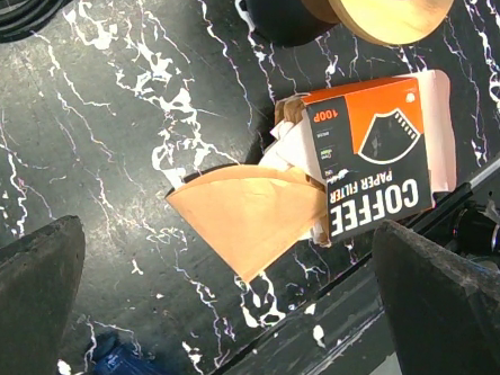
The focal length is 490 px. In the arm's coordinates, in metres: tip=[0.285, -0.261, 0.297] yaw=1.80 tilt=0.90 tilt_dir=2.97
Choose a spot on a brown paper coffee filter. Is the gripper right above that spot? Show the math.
Brown paper coffee filter: pixel (251, 214)
Going straight down, the gripper lands at: (82, 167)
Offset right in the image ≈ 0.142 m
Offset up in the image ≈ -0.044 m
Image right, in the arm's axes = (cos(yaw), sin(yaw)) = (cos(1.80), sin(1.80)) = (-0.227, 0.974)
Image up, in the arm's axes = (-sin(yaw), cos(yaw)) = (-0.974, -0.227)
Move = offset right × image right + offset up × image up = 0.142 × (-0.227, 0.974) + (-0.044) × (-0.974, -0.227) = (0.011, 0.148) m
New position = tip + move = (0.285, -0.261) + (0.011, 0.148) = (0.296, -0.113) m
Distance to move = √(0.011² + 0.148²) = 0.148 m
Lined up (within 0.02 m)? 0.148 ≥ 0.02, so no
